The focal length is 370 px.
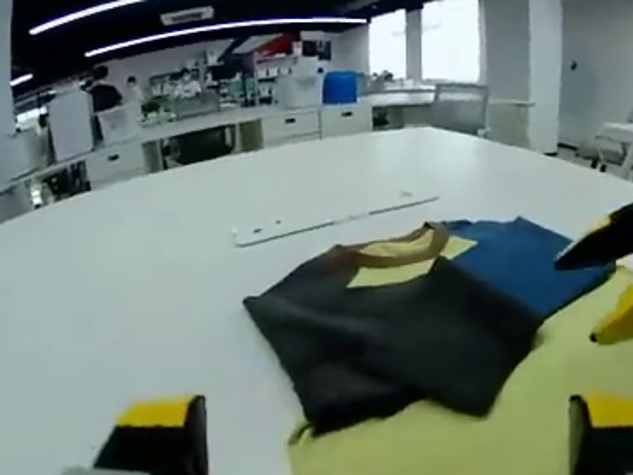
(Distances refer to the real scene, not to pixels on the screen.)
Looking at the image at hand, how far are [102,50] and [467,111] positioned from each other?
629.4cm

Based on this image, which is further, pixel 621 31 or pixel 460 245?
pixel 621 31

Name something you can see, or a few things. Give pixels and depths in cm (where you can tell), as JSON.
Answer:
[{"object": "white table", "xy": [43, 308]}, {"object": "garment", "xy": [411, 308], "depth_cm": 27.7}, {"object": "thin white strip", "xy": [336, 215], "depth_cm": 48.9}, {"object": "yellow template", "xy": [542, 463], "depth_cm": 13.7}]

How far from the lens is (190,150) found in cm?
314.6

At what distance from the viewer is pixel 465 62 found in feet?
16.407

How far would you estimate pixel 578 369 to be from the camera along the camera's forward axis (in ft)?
0.618

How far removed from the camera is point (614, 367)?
0.178m

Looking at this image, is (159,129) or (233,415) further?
(159,129)

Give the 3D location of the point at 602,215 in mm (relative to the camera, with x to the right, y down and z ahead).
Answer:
(411, -36, 406)

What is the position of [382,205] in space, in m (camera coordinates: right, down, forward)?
(0.094, -0.046, 0.513)

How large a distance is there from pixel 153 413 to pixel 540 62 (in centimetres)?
470.2

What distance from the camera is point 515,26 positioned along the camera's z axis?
3301 mm

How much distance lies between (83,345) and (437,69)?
6507mm

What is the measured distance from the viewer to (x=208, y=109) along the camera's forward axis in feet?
10.926

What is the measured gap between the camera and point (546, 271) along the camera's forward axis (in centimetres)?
29.7

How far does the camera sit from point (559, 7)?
3.127 meters

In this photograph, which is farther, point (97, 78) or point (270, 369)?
point (97, 78)

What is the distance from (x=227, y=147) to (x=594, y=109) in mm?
4660
